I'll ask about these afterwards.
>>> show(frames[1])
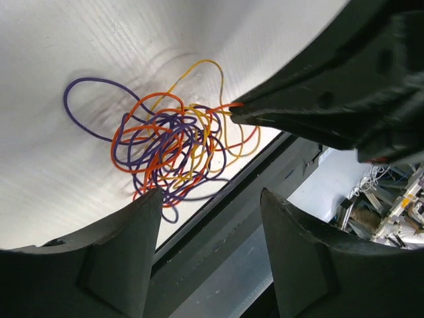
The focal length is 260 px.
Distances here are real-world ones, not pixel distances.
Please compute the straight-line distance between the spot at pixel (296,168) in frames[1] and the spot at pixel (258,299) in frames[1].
Estimated: 49.7 cm.
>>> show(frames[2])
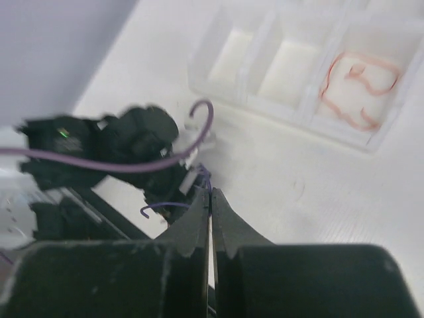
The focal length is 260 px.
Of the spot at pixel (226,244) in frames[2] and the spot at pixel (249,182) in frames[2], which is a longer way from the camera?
That's the spot at pixel (249,182) in frames[2].
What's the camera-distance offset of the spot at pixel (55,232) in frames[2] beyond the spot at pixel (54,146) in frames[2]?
The gap is 20.2 cm.
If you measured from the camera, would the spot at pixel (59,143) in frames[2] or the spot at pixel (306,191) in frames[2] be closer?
The spot at pixel (59,143) in frames[2] is closest.
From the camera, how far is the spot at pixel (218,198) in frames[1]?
About 30.9 cm.
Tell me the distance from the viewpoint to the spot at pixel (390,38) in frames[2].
It's 40.2 cm away.
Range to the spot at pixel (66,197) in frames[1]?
Roughly 17.5 cm from the viewpoint.
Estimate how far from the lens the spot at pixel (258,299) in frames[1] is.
Somewhere near 72.5 cm.
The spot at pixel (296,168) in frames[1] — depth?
Around 39.9 cm.
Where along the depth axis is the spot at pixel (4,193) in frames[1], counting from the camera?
I'd say 14.8 cm.
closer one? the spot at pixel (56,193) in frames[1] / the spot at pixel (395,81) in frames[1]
Should be the spot at pixel (395,81) in frames[1].
